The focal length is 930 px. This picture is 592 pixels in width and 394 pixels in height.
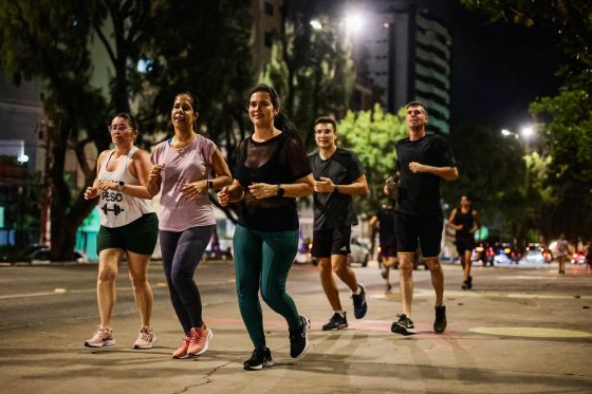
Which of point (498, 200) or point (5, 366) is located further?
point (498, 200)

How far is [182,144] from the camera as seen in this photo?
7091 mm

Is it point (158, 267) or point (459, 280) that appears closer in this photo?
point (459, 280)

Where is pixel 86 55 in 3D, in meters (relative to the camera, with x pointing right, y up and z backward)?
(-7.86, 5.31, -34.76)

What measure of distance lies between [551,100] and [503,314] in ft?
64.1

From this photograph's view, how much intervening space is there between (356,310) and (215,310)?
2.42 m

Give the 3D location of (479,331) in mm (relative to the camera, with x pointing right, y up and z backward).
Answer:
(1762, -1290, -8988)

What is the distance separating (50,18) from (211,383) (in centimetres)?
2946

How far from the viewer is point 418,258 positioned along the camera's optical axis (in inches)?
1697

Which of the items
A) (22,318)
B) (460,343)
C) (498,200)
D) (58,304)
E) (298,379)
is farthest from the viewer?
(498,200)

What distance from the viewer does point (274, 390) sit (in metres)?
5.44

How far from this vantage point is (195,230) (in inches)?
270

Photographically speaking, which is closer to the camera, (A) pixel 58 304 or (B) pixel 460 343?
(B) pixel 460 343

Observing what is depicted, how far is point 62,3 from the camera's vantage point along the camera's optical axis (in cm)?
3365

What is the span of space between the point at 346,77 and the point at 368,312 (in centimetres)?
4175

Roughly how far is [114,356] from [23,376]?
1068 mm

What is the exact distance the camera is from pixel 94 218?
55.8 m

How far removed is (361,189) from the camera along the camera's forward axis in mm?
8894

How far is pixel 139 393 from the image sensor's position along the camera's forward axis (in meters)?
5.29

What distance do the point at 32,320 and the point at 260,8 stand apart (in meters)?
71.6

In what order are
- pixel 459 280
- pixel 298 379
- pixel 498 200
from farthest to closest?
pixel 498 200 > pixel 459 280 > pixel 298 379

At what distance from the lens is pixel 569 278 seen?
92.7ft

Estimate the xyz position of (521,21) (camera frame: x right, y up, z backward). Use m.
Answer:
(3.81, 2.96, -15.78)
